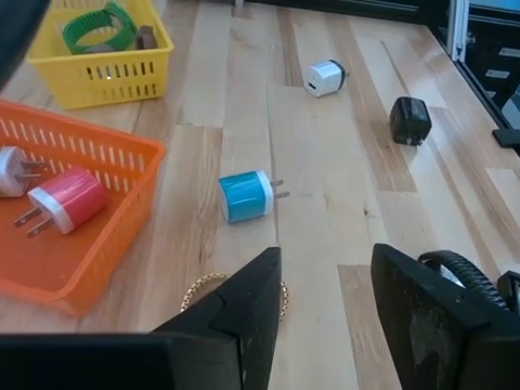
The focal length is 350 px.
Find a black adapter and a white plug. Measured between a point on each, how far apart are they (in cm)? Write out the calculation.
Black adapter: pixel (410, 118), depth ~ 34.1 cm
White plug: pixel (325, 77), depth ~ 37.2 cm
Offset across the image ~ 9.5 cm
Depth offset = 37.2 - 34.1 = 3.1 cm
Straight-line distance = sqrt(offset across the image**2 + depth offset**2) = sqrt(9.5**2 + 3.1**2) = 10.0 cm
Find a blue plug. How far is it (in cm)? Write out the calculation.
Pixel: (248, 195)
Edge pixels: (249, 172), (258, 217)
Apparent span = sqrt((258 - 249)**2 + (217 - 172)**2) = 46 px
Real span ~ 3.4 cm
Depth = focal length * real span / apparent span = 350 * 3.4 / 46 = 25.9 cm
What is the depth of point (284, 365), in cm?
20.8
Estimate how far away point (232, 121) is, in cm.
34.2
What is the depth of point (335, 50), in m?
0.470
